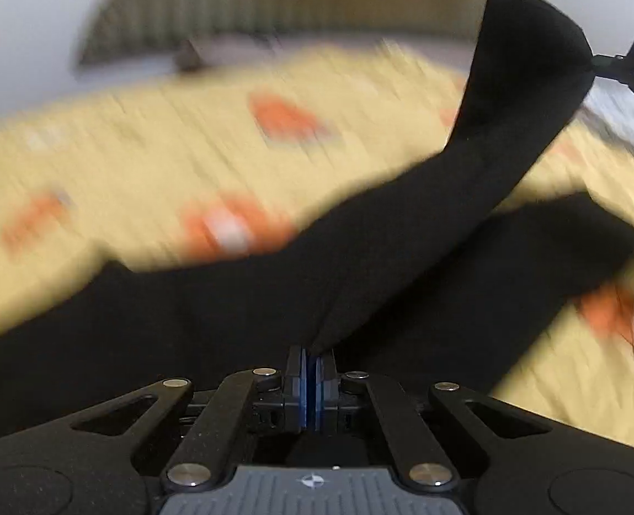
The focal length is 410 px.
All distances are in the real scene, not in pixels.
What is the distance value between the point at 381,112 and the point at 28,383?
1.824 feet

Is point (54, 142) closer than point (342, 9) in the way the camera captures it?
Yes

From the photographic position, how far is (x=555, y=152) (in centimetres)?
55.1

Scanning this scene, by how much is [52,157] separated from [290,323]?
0.40m

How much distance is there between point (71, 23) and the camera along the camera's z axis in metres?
0.97

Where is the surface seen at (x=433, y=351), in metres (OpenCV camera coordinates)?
(0.071, 0.057, 0.239)

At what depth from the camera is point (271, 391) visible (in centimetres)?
10.5

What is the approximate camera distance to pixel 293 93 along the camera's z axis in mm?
633

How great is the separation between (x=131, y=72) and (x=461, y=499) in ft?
4.73

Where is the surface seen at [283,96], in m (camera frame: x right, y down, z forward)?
(-0.052, -0.251, 0.611)

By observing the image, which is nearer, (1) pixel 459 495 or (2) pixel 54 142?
(1) pixel 459 495

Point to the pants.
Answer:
(426,231)

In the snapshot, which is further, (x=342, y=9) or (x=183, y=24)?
(x=342, y=9)

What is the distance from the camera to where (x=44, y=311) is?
24.0 centimetres

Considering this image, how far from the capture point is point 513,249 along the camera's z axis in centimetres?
32.6

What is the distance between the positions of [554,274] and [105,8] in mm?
1340

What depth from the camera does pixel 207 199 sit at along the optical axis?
36.2 cm

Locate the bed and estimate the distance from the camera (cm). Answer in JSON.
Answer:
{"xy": [95, 153], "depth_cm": 43.3}

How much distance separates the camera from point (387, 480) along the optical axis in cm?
6.0
